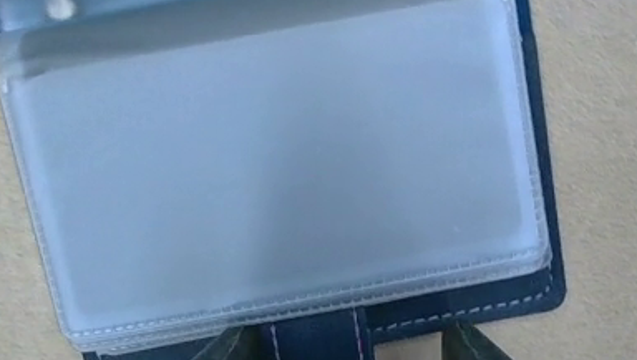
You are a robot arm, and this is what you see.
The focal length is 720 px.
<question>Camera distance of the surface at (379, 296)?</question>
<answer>roughly 135 mm</answer>
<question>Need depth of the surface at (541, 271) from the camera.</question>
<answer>roughly 150 mm</answer>
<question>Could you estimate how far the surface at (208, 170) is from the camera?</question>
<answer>roughly 133 mm</answer>
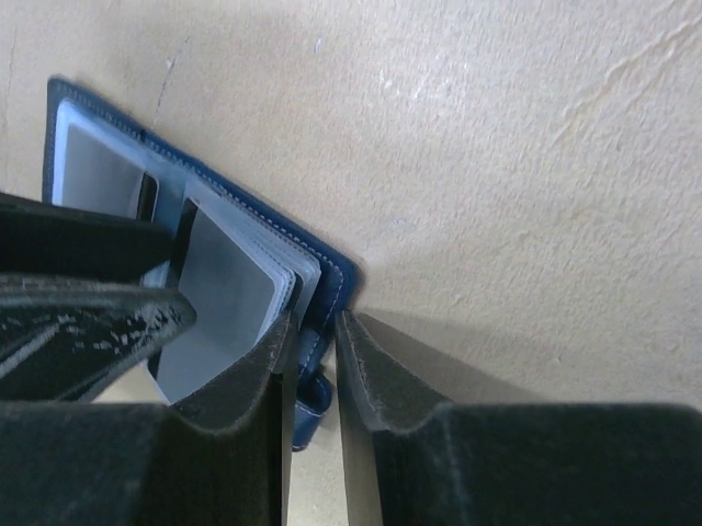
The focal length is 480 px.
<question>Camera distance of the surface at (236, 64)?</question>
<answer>roughly 151 mm</answer>
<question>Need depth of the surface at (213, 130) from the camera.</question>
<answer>roughly 162 mm</answer>
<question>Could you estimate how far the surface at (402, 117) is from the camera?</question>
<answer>roughly 128 mm</answer>
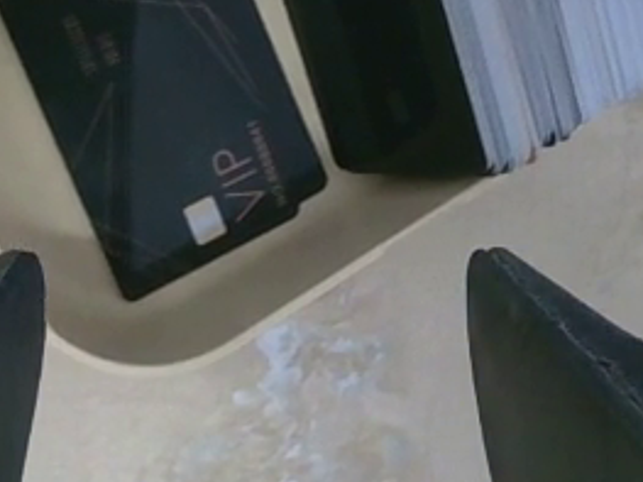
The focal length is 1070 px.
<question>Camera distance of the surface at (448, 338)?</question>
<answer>roughly 332 mm</answer>
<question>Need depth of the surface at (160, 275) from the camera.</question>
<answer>roughly 277 mm</answer>
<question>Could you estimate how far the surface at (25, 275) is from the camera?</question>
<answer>roughly 135 mm</answer>
